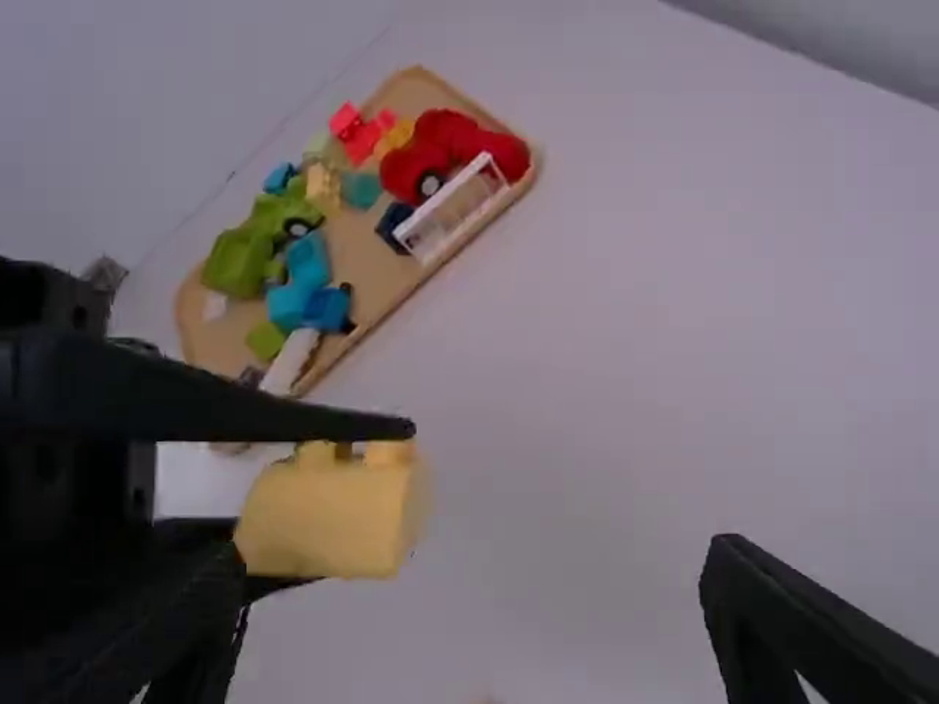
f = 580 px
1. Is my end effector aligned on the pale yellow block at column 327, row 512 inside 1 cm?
No.
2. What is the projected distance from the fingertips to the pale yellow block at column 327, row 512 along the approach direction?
I'd say 0.014 m.
